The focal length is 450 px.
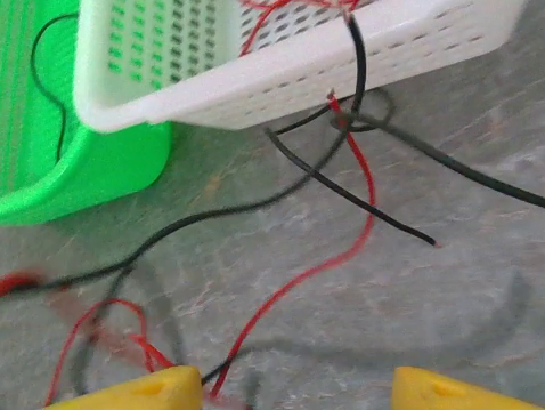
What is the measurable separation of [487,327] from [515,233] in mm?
49

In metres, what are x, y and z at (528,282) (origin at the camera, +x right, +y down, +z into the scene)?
(0.124, 0.037, 0.207)

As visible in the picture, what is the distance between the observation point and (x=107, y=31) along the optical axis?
0.28 m

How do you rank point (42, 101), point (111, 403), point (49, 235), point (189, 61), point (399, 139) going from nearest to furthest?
point (111, 403) < point (399, 139) < point (189, 61) < point (49, 235) < point (42, 101)

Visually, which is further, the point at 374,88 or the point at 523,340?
the point at 374,88

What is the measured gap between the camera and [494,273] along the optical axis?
0.710 ft

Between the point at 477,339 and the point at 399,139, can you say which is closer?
the point at 477,339

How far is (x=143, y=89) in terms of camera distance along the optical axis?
288mm

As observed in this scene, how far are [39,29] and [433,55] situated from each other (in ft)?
1.53

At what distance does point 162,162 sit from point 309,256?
0.490 ft

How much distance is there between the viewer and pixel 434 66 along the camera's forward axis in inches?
9.81

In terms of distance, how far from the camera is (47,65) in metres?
0.50

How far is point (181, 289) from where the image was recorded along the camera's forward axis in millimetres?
327

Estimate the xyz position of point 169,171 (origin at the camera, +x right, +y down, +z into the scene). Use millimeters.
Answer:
(-82, -26, 364)

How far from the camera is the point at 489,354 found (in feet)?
0.69

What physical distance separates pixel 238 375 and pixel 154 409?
22.6 centimetres

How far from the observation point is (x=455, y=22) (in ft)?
0.63

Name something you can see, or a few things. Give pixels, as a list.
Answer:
- black cable (342,191)
- red cable (302,275)
